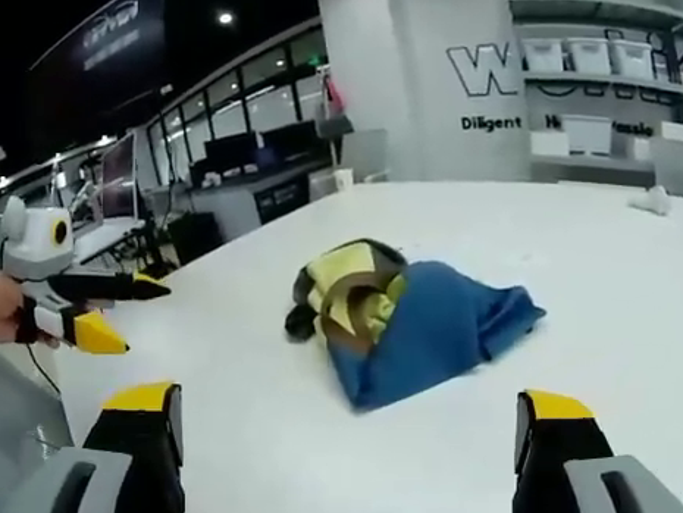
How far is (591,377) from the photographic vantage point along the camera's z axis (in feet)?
0.683

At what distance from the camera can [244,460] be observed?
0.705 feet

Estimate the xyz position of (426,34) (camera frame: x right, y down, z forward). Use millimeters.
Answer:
(738, -1923, 2130)

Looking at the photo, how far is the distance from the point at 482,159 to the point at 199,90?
491.4 cm

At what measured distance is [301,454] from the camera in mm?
219

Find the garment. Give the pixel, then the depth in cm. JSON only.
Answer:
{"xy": [407, 309], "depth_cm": 29.1}

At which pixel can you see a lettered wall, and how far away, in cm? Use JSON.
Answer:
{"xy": [503, 66], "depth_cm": 194.0}

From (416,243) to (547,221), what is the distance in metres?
0.305

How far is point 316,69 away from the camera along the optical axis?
337.9 cm

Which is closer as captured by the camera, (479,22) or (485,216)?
(485,216)

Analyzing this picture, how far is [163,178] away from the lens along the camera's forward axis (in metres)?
5.900

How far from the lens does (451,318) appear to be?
0.284m

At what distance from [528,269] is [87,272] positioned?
0.578 meters

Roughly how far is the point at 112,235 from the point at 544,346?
90.1 cm

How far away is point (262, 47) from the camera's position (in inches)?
136.37

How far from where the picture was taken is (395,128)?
2.458 m

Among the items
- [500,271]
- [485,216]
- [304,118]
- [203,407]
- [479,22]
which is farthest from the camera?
[304,118]

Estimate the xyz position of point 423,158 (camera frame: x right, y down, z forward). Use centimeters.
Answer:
(72.8, -86.9, 259.7)

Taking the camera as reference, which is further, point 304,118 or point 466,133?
point 304,118
